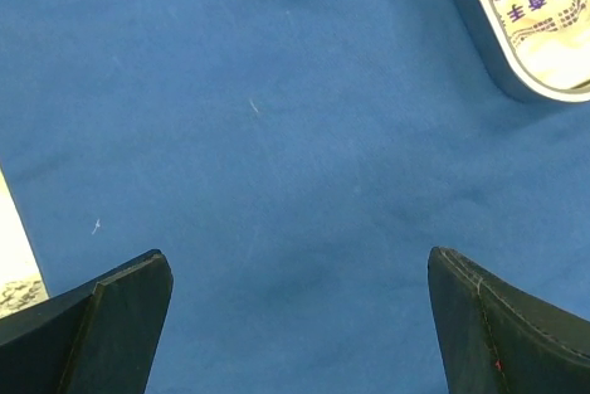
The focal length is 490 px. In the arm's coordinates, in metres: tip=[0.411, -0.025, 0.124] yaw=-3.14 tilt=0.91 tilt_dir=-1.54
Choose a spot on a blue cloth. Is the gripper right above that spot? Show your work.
Blue cloth: at (237, 78)
Where the gripper would land: (313, 243)
Offset right in the picture ~ -0.038 m
Offset up in the picture ~ 0.084 m
Picture right, in the arm's axes = (cos(yaw), sin(yaw)) = (cos(-3.14), sin(-3.14)) = (-1.000, -0.002)
Picture up, in the arm's axes = (-sin(yaw), cos(yaw)) = (0.002, -1.000)
Move = offset right * picture right + offset up * picture up = -0.038 * (-1.000, -0.002) + 0.084 * (0.002, -1.000) = (0.038, -0.084) m
Target = tip + move = (0.411, -0.025) + (0.038, -0.084) = (0.449, -0.109) m
Distance to move = sqrt(0.038**2 + (-0.084)**2) = 0.092 m
Lined up (within 0.02 m)? 0.092 >= 0.02, so no
